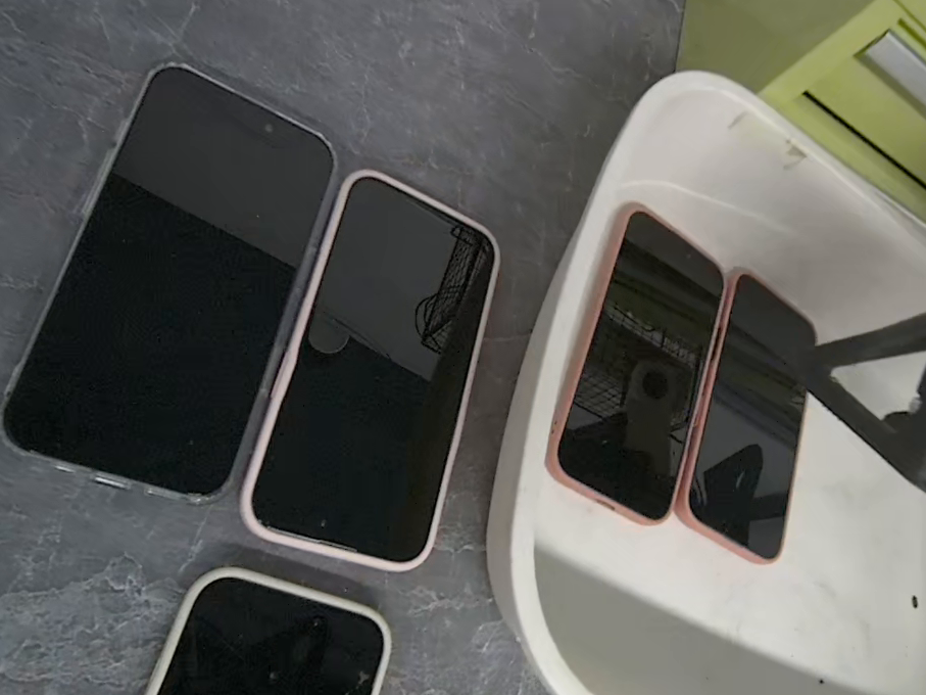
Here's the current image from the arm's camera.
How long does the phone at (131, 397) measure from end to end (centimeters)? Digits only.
15.0
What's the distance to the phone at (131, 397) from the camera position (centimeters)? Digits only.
24.0
